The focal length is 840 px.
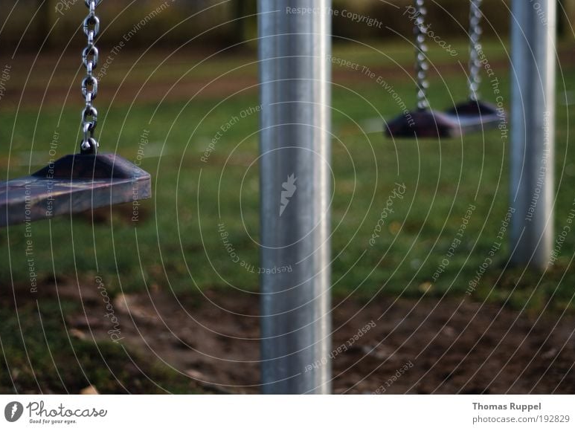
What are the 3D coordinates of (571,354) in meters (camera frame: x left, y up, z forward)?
(-1.26, -0.61, 3.72)

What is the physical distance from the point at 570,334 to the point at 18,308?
2667 mm

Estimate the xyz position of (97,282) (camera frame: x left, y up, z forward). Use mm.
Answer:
(1061, -372, 4699)

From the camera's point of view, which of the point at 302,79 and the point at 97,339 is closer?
the point at 302,79

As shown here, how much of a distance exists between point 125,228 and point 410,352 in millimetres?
2778

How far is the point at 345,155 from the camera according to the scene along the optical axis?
27.7 feet

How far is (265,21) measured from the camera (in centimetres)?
247

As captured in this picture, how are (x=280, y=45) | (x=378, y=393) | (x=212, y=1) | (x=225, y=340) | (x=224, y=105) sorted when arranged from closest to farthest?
(x=280, y=45)
(x=378, y=393)
(x=225, y=340)
(x=224, y=105)
(x=212, y=1)

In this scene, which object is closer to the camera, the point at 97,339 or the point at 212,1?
the point at 97,339

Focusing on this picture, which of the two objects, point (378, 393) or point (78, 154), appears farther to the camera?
point (378, 393)

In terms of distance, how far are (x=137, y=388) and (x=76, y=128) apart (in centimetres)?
748

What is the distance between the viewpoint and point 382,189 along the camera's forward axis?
271 inches

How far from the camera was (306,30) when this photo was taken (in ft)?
8.10

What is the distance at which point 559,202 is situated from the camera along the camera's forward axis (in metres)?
6.01

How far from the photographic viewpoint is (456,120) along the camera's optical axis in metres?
3.75

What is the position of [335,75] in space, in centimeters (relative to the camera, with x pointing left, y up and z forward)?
(-93, 270, 1617)

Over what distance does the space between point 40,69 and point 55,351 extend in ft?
48.2

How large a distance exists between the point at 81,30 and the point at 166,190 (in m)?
13.5

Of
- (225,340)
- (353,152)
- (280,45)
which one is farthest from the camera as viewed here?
(353,152)

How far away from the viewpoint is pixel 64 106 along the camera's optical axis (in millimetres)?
12506

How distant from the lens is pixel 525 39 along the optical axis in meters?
4.57

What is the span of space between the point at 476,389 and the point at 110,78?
13512 millimetres

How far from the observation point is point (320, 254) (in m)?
2.57
